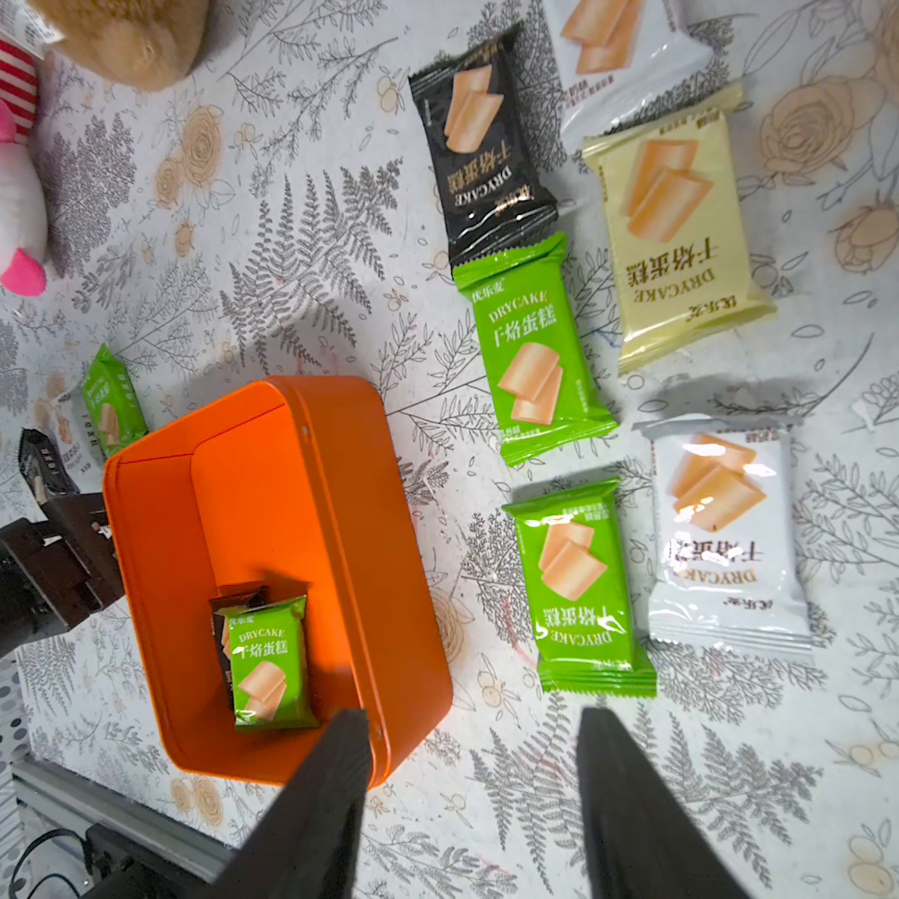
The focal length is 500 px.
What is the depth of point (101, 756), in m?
0.493
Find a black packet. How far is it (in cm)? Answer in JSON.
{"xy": [497, 204], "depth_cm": 20.6}
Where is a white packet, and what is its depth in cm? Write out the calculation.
Position in the image: (727, 597)
Opposite edges: (721, 418), (731, 647)
Apparent size = sqrt((731 - 721)^2 + (647 - 418)^2) = 229 px
Actual size ≈ 8.0 cm
Distance = focal length * actual size / apparent size = 500 * 8.0 / 229 = 17.5 cm
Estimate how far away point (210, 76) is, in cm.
30.6
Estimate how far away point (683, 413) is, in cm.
19.5
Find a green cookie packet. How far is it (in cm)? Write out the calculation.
Position in the image: (571, 548)
Opposite edges: (529, 607), (627, 588)
Apparent size = sqrt((627 - 529)^2 + (607 - 588)^2) = 100 px
Actual size ≈ 4.3 cm
Distance = focal length * actual size / apparent size = 500 * 4.3 / 100 = 21.5 cm
